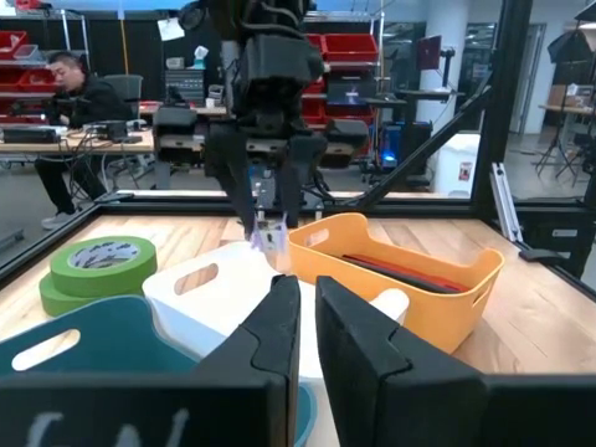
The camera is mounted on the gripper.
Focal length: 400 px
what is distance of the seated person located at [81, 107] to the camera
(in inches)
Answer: 98.0
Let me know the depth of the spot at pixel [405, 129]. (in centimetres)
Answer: 369.8
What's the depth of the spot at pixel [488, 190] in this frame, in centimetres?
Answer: 75.7
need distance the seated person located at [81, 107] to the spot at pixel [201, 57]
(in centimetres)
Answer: 235.5
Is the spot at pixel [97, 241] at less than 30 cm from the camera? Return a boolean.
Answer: False
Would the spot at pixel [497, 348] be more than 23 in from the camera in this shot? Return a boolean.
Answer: False
